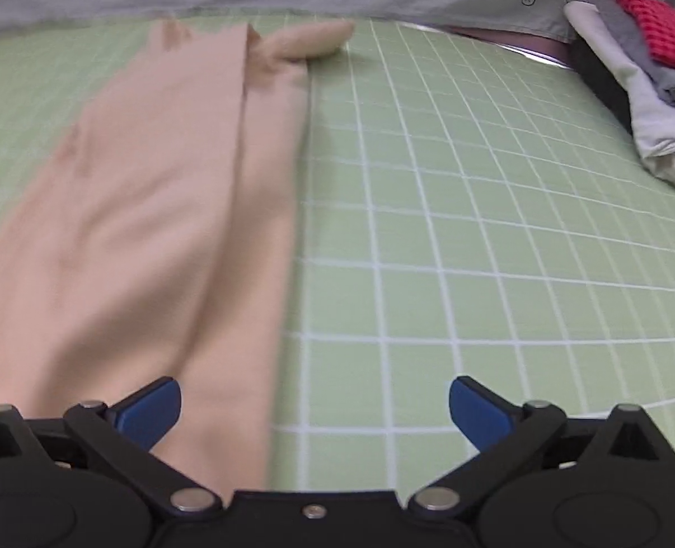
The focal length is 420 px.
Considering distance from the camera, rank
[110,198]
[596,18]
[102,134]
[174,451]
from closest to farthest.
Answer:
1. [174,451]
2. [110,198]
3. [102,134]
4. [596,18]

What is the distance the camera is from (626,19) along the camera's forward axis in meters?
0.39

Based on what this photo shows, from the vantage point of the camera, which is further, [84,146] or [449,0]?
[449,0]

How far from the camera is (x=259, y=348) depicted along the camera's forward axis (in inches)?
7.51

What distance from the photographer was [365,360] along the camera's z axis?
20.1 centimetres

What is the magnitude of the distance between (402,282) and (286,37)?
0.25 meters

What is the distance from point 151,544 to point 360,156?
28.8 centimetres

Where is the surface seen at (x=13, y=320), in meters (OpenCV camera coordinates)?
(-0.165, 0.023, 0.165)

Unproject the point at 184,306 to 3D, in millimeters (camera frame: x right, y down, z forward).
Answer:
(-74, 16, 194)

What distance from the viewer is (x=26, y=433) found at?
0.06m

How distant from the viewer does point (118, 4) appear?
458mm

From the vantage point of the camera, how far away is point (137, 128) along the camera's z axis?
0.25 m

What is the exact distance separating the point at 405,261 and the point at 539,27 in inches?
21.59

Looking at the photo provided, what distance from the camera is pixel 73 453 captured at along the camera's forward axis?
70 mm

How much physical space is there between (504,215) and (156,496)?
0.28 metres

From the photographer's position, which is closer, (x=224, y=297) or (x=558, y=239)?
(x=224, y=297)

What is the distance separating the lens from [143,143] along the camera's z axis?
0.24m

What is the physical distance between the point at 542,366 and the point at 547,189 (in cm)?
17.3

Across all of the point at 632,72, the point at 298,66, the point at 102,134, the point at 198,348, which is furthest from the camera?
the point at 632,72

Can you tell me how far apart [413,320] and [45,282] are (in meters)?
0.20

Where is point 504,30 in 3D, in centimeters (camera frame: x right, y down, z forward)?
(26.0, -37.5, 53.0)

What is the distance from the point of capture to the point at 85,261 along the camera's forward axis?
198 mm

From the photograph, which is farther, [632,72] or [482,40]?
[482,40]
